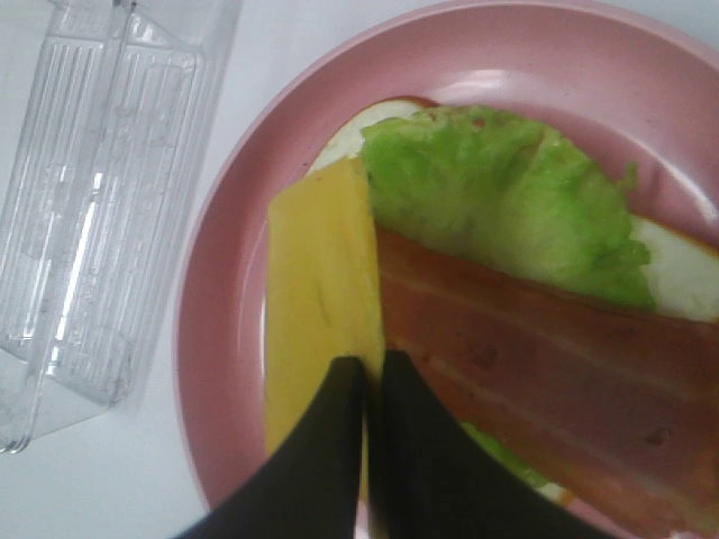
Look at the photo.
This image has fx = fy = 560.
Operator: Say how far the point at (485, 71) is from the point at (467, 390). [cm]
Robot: ~10.2 cm
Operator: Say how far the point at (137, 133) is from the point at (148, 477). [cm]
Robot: ~15.7 cm
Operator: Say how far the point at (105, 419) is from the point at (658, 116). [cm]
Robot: ~25.8 cm
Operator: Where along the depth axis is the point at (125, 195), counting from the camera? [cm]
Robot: ~26.8 cm
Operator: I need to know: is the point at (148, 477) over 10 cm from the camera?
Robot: yep
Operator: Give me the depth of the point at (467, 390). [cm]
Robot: ~16.0 cm
